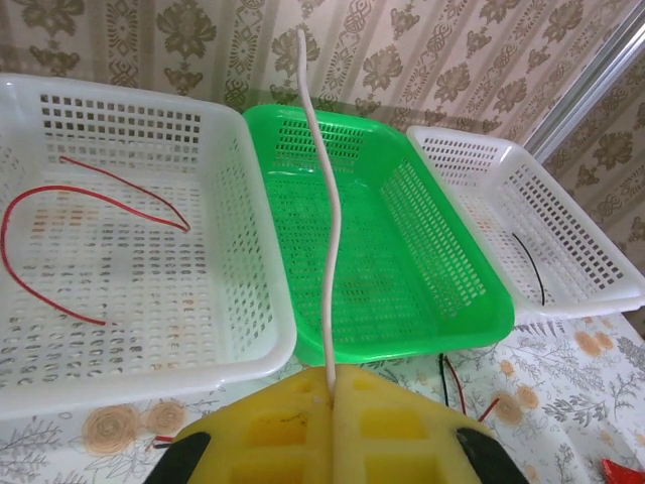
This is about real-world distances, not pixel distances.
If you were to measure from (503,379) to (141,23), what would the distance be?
1.983 ft

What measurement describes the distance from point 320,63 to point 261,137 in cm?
14.1

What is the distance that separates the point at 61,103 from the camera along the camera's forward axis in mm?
419

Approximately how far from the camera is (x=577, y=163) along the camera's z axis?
769mm

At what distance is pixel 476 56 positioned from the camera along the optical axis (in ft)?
2.06

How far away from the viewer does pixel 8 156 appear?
15.71 inches

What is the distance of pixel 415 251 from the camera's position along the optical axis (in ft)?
1.77

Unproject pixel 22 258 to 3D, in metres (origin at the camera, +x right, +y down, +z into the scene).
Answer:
(-0.293, 0.015, 0.375)

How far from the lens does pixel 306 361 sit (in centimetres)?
39.3

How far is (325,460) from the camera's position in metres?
0.06

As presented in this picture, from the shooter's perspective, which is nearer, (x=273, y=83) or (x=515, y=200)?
(x=273, y=83)

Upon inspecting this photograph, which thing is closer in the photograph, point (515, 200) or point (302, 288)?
point (302, 288)

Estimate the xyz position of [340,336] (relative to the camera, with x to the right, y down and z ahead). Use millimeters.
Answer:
(16, 105, 439)

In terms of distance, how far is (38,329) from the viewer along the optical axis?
34.1cm

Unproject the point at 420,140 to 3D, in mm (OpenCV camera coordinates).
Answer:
(152, -164, 629)

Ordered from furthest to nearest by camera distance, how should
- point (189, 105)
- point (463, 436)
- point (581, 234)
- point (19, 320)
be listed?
point (581, 234)
point (189, 105)
point (19, 320)
point (463, 436)

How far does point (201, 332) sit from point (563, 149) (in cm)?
78.4

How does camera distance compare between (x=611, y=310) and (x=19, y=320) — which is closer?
(x=19, y=320)

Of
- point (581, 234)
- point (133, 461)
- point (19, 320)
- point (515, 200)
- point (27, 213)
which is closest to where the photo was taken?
point (133, 461)

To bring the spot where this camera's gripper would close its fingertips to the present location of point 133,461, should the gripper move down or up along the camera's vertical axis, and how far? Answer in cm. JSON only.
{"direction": "down", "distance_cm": 13.6}

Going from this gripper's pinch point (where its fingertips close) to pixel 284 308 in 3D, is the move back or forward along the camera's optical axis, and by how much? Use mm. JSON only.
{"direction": "forward", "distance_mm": 223}

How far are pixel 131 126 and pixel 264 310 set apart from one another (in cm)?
28.9

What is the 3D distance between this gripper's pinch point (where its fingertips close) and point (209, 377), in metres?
0.19

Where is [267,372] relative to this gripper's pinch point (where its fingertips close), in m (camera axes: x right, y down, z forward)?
(-0.043, 0.057, 0.183)

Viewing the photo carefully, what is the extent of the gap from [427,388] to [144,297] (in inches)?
12.41

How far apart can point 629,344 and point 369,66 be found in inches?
22.99

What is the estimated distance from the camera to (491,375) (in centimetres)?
47.4
